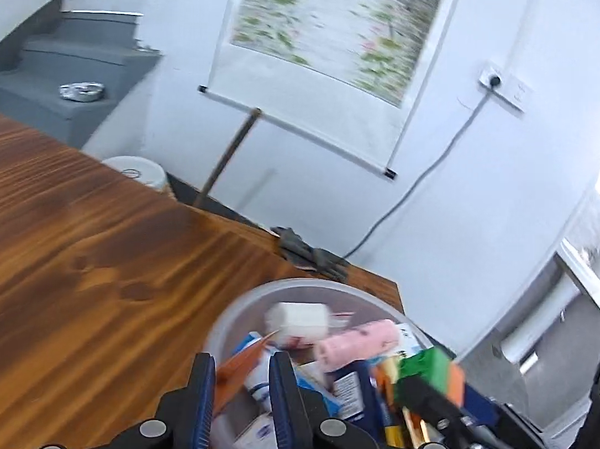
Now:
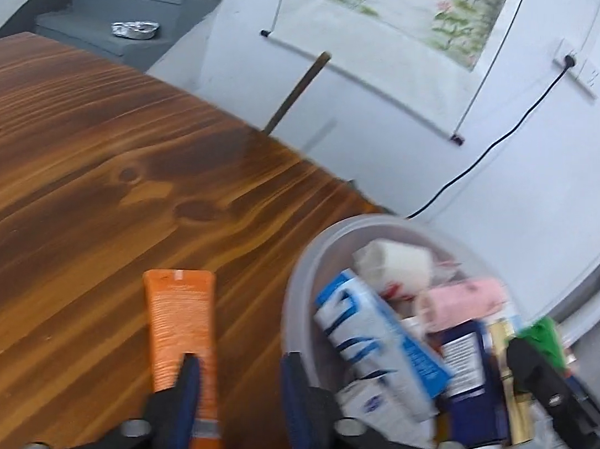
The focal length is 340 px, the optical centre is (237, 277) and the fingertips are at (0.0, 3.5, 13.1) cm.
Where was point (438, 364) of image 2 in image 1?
[329, 398]
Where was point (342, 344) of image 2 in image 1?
[253, 388]
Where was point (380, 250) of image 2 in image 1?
[282, 311]
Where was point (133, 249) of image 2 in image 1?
[92, 325]
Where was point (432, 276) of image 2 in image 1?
[329, 327]
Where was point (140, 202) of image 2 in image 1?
[92, 287]
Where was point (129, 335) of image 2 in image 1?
[93, 394]
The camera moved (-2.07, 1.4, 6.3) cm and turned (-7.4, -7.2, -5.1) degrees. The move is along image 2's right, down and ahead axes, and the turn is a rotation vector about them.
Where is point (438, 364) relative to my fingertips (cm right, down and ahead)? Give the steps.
In image 1: (329, 398)
Lens distortion: too large to triangulate
Estimated depth ≈ 13.9 cm
Right of the camera ≈ 9.7 cm
Down from the camera ≈ 4.2 cm
Offset = (right, down, depth) − fingertips = (9.7, 4.2, 13.9) − (0.0, 3.5, 13.1) = (9.7, 0.7, 0.8) cm
Would the fingertips close on that exact spot? no
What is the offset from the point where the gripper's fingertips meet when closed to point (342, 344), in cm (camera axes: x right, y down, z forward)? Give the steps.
In image 1: (253, 388)
Lens distortion: too large to triangulate
Estimated depth ≈ 16.8 cm
Right of the camera ≈ 5.5 cm
Down from the camera ≈ 3.5 cm
Offset = (right, down, depth) − fingertips = (5.5, 3.5, 16.8) − (0.0, 3.5, 13.1) = (5.5, 0.0, 3.7) cm
Would the fingertips close on that exact spot? no
